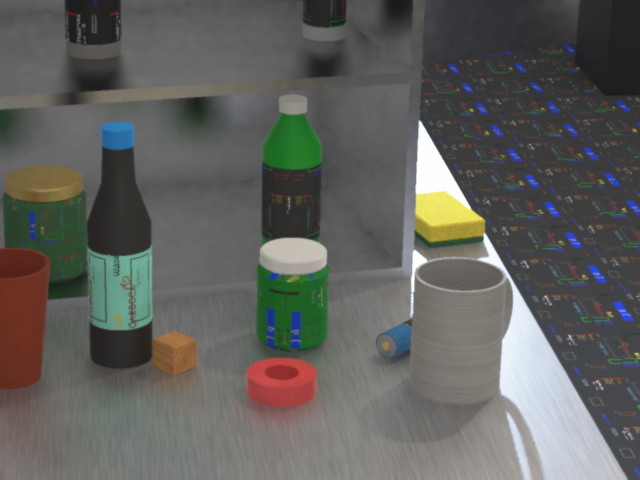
A straight line from the surface at (77, 261) to the jar at (48, 217) would be 0.06 m long.
Of the surface at (82, 143) and the mug at (458, 329), the one with the larger depth is the surface at (82, 143).
Seen from the camera, the jar at (48, 217) lies at a depth of 1.87 m.
Measured from the camera, the farther of the bottle at (119, 258) and the surface at (0, 235) is the surface at (0, 235).
